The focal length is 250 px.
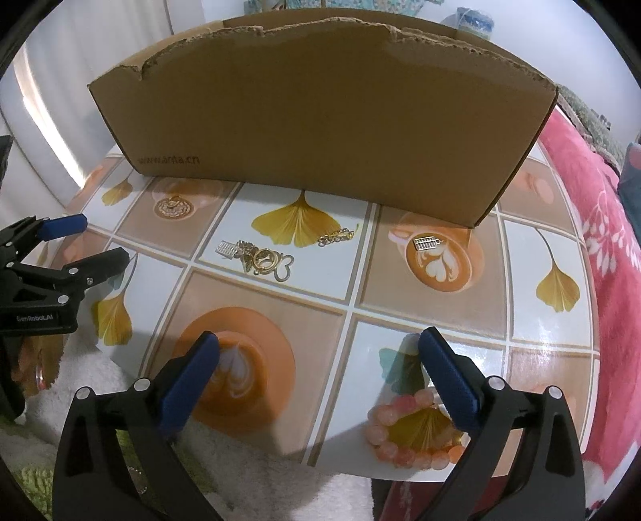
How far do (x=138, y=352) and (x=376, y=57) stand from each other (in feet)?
0.628

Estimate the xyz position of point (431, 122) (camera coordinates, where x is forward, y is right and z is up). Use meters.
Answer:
(0.093, 0.053, 0.067)

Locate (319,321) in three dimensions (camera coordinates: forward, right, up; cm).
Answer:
(12.0, 0.1, -2.8)

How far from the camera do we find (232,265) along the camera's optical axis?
0.136 metres

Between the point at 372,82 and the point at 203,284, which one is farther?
the point at 203,284

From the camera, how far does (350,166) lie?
0.133 metres

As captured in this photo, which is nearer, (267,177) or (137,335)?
(137,335)

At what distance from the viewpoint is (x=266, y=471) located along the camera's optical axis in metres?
0.083

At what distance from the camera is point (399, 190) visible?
14.0cm

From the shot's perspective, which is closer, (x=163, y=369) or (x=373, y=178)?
(x=163, y=369)

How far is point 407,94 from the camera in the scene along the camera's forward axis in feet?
0.275

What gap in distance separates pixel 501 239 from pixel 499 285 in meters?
0.039

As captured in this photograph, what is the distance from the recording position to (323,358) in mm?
111

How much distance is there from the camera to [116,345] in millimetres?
110

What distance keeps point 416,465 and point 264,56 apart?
7.98 inches

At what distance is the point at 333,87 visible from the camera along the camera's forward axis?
0.090 m

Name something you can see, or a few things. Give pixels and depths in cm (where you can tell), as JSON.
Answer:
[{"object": "pink bead bracelet", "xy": [409, 433]}, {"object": "gold ring", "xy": [174, 204]}, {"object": "torn-rimmed cardboard box", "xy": [321, 120], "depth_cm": 10.9}, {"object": "short gold chain", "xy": [339, 237]}, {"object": "pink flowered blanket", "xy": [593, 241]}]

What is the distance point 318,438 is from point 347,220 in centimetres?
12.2
